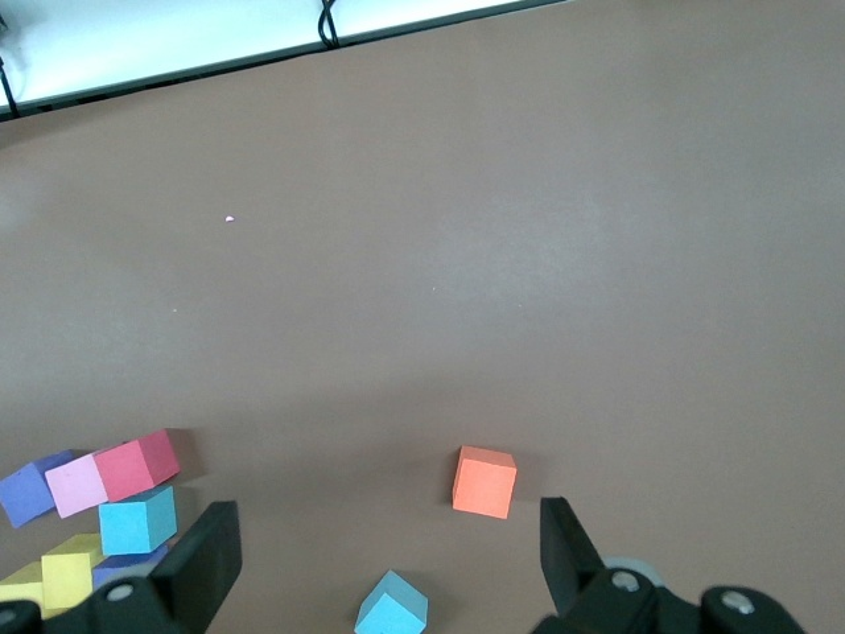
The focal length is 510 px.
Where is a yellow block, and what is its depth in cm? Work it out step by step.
Pixel: (66, 567)
Opposite edges: (42, 573), (91, 570)
Size in pixels = √((91 − 42)² + (573 − 570)²) = 49 px
Actual size ≈ 5.8 cm
Distance = focal length × actual size / size in pixels = 510 × 5.8 / 49 = 60.4 cm
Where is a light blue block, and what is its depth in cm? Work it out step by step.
Pixel: (136, 525)
Opposite edges: (134, 497), (142, 553)
Size in pixels = √((142 − 134)² + (553 − 497)²) = 57 px
Actual size ≈ 6.7 cm
Distance = focal length × actual size / size in pixels = 510 × 6.7 / 57 = 59.9 cm
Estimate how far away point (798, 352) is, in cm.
60.8
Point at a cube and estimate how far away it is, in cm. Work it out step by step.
Pixel: (485, 478)
Opposite edges: (478, 512), (490, 450)
Size in pixels = √((490 − 478)² + (512 − 450)²) = 63 px
Actual size ≈ 7.1 cm
Distance = focal length × actual size / size in pixels = 510 × 7.1 / 63 = 57.5 cm
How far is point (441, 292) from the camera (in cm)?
63.1
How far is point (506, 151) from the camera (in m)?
0.625
